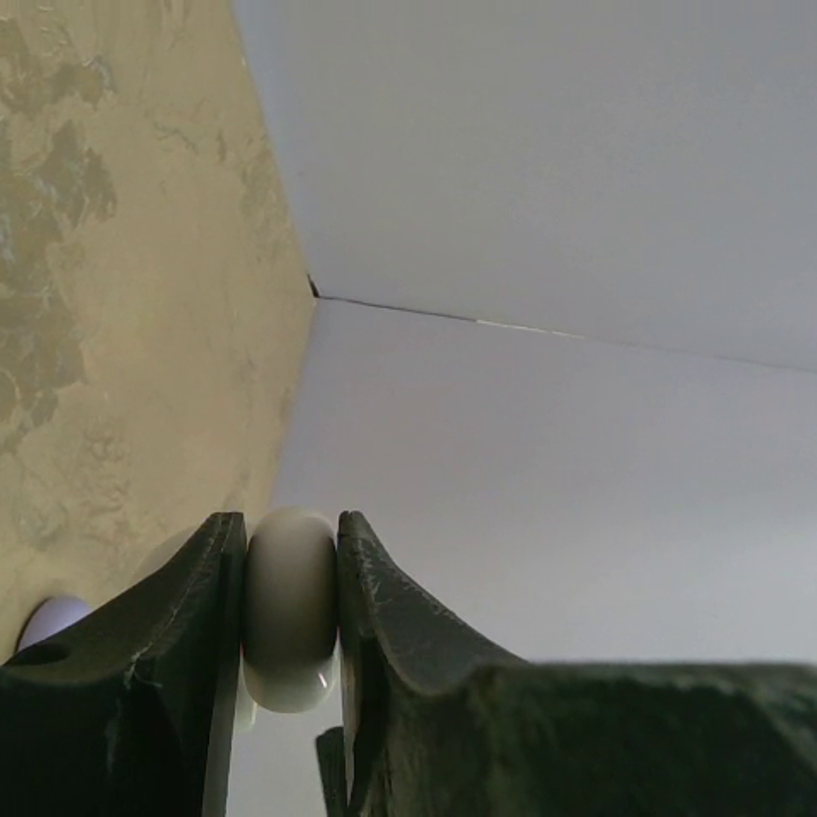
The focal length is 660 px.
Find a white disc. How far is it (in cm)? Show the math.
Position in the image: (291, 613)
Opposite edges: (289, 508), (289, 712)
Size in pixels = 712 - 508 = 204 px
True size: about 4.1 cm
Distance = focal length * true size / size in pixels = 660 * 4.1 / 204 = 13.3 cm
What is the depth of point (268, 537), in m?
0.138
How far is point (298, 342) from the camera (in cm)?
80.9
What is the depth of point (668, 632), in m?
0.745
